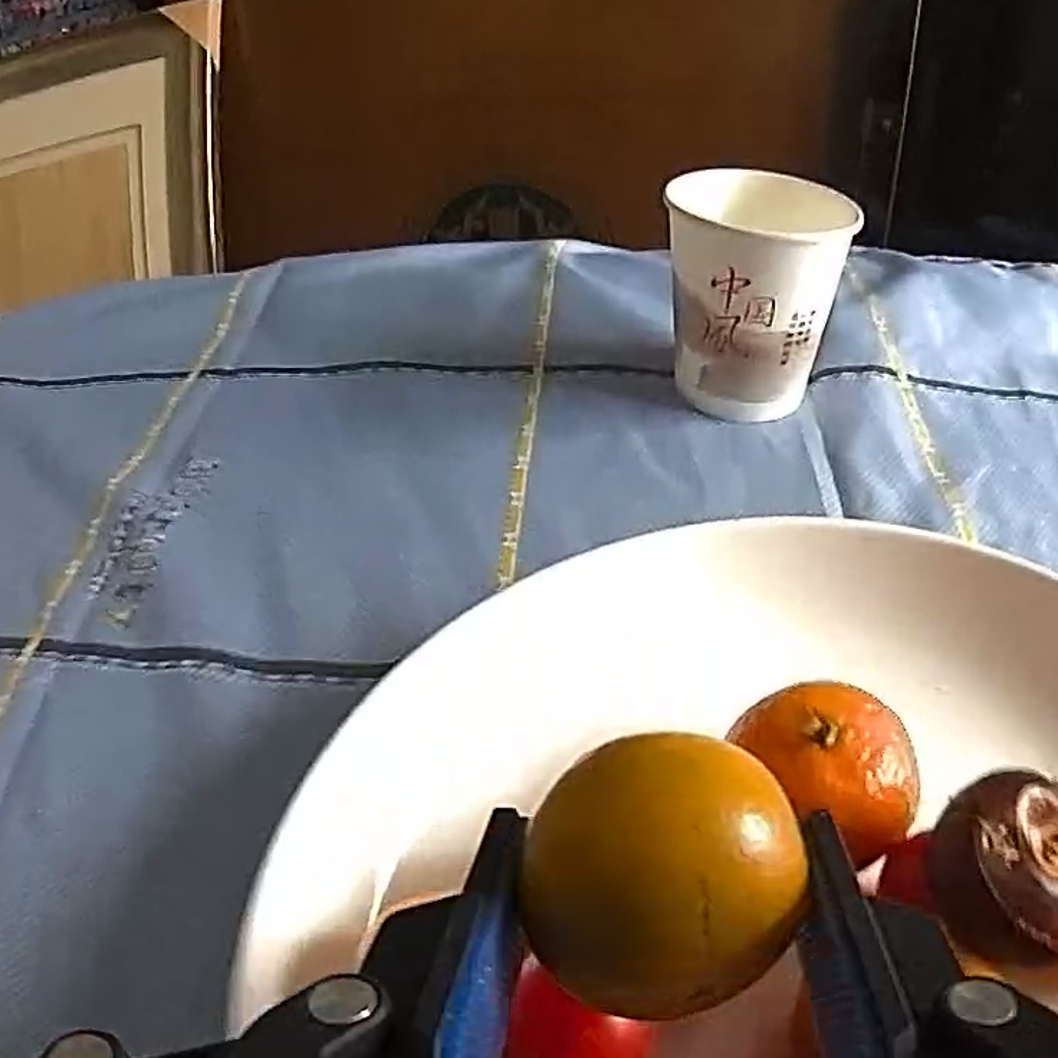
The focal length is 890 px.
With x set to the white paper cup's center column, would img[:, :x] contain the red tomato at (571, 1050)'s center? Answer: Yes
Coming at the orange at (834, 745) from the same side as the red tomato at (571, 1050): is that the left or right in the camera image? Answer: Left
If this photo were mirrored left to right, would the white paper cup end up on the left half? Answer: Yes
If you guide a person sharing the camera's view toward the orange at (834, 745) by clock directions, with 12 straight ahead, is it closer to 3 o'clock or 9 o'clock? Answer: 3 o'clock
Which side of the image, left or right, is farther from the white plate at (1002, 666)? Answer: Left
If you rotated this photo by 180 degrees, would the red tomato at (571, 1050) be the lower of the two, compared with the orange at (834, 745)? Answer: No
